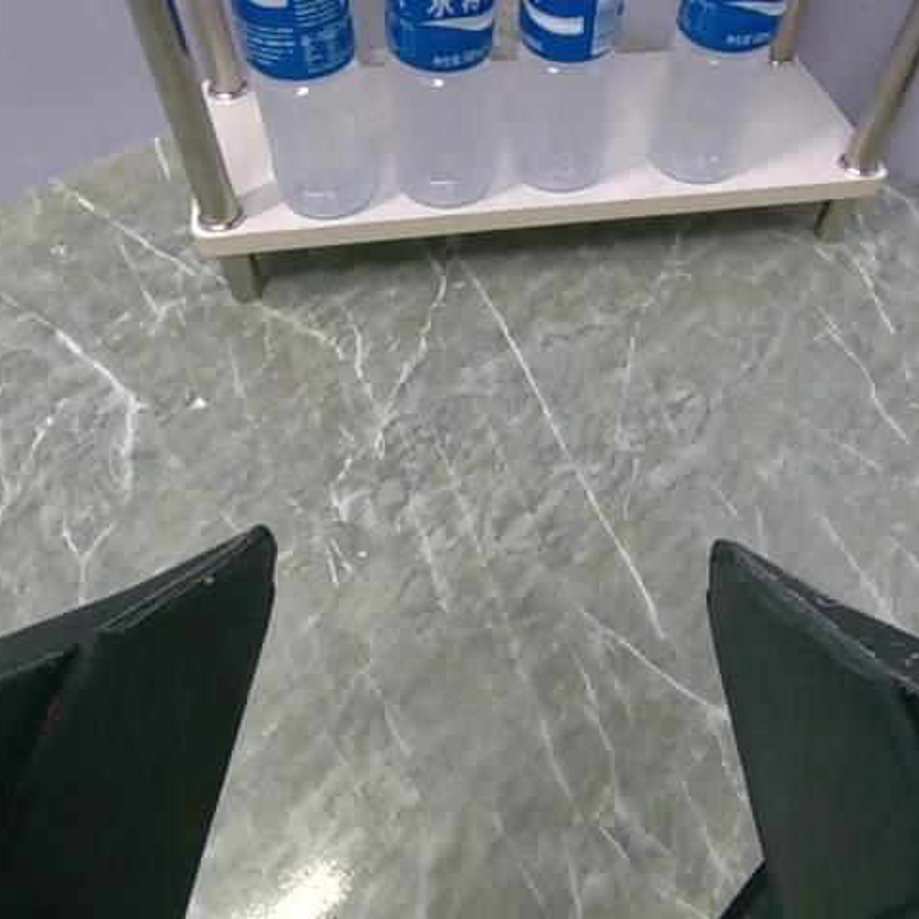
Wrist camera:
The fingertips would draw even with the bottle at pixel <299, 43> after a forward move of 13.8 inches.
To be in line with the bottle at pixel <299, 43>, the fingertips should slide 4.7 inches left.
